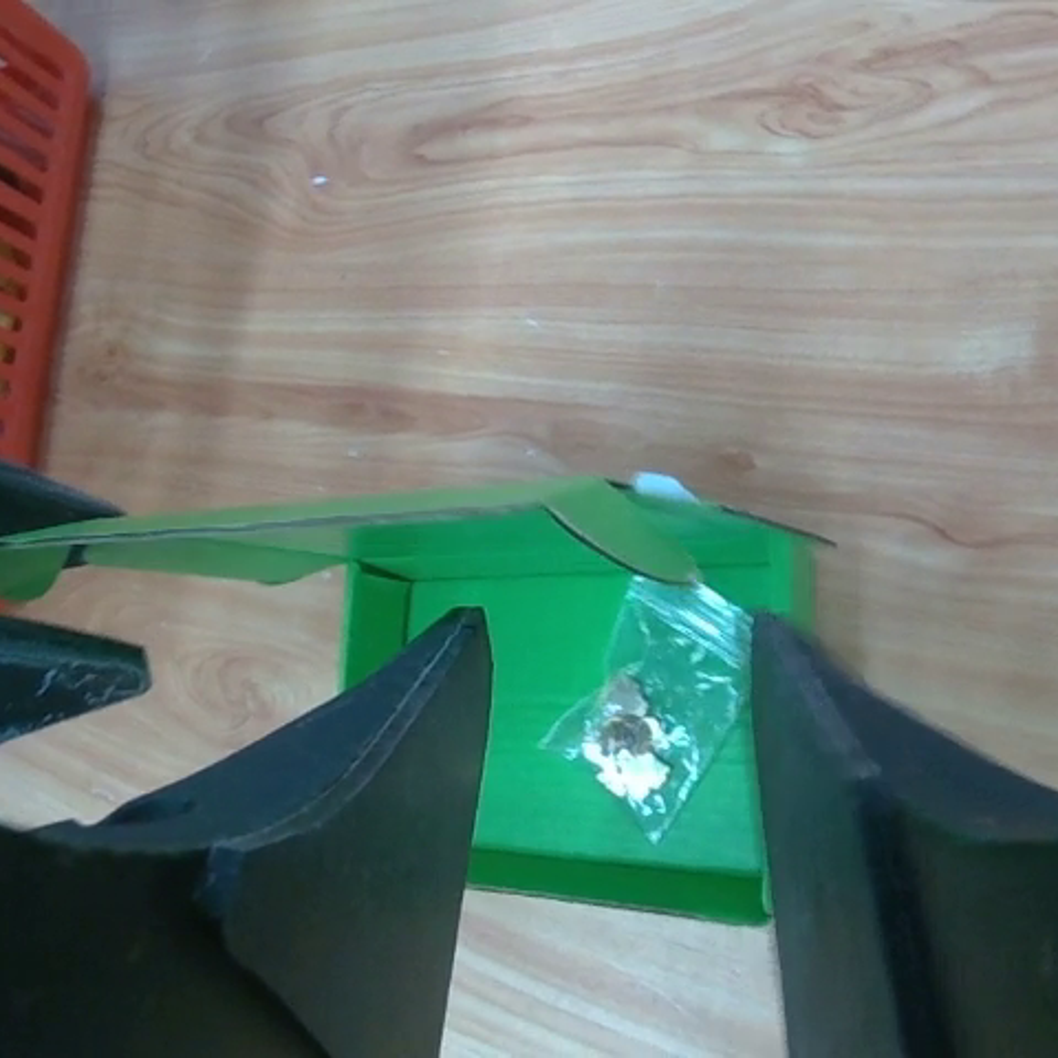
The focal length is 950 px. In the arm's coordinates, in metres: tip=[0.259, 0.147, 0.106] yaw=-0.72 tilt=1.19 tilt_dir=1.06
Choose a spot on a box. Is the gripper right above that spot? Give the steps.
Box: at (576, 854)
Going straight down, the gripper lands at: (769, 686)
Error right in the image ≈ -0.054 m
Error up in the image ≈ -0.040 m
Image right, in the arm's axes = (cos(yaw), sin(yaw)) = (cos(-0.72), sin(-0.72)) = (0.752, -0.659)
Image up, in the arm's axes = (-sin(yaw), cos(yaw)) = (0.659, 0.752)
Move = error right · image right + error up · image up = -0.054 · (0.752, -0.659) + (-0.040) · (0.659, 0.752) = (-0.067, 0.006) m
Goal = tip + move = (0.259, 0.147) + (-0.067, 0.006) = (0.192, 0.153) m
Length of the move = √((-0.067)² + 0.006²) = 0.067 m
Lined up (within 0.02 m)? 0.067 ≥ 0.02, so no
